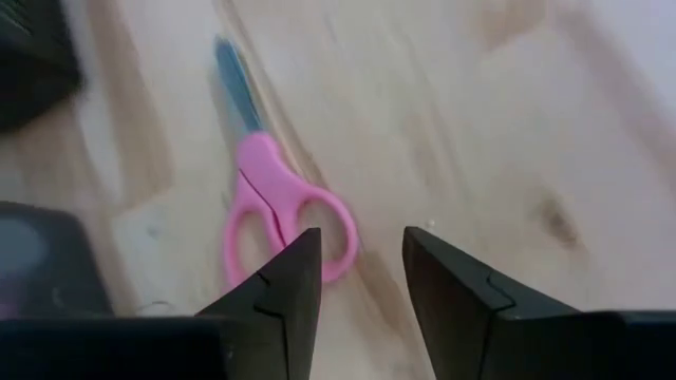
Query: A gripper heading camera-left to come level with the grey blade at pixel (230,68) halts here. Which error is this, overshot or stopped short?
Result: stopped short
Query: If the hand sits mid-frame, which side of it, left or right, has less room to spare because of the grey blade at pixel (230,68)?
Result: left
